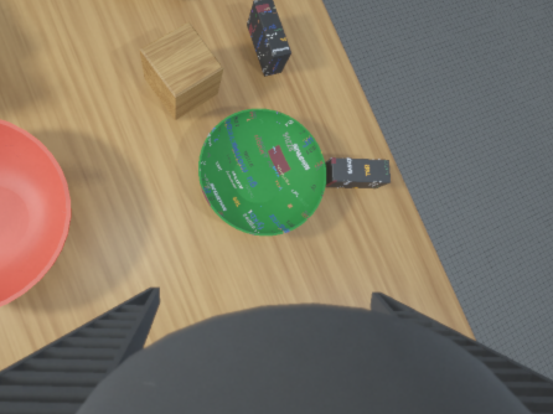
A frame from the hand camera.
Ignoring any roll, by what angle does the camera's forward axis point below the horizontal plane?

72 deg

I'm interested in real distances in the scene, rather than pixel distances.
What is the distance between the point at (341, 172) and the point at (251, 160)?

0.08 m

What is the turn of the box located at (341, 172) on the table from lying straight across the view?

2 deg

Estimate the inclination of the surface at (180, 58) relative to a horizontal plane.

0 deg

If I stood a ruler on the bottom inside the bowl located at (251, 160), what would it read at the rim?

0.03 m

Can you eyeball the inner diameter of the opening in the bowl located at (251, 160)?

0.11 m

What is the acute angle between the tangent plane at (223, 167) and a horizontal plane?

31 deg

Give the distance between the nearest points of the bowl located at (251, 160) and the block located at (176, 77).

0.03 m

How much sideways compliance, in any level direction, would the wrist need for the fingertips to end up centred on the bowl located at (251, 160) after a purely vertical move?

0.10 m

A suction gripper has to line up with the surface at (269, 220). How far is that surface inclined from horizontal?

37 deg

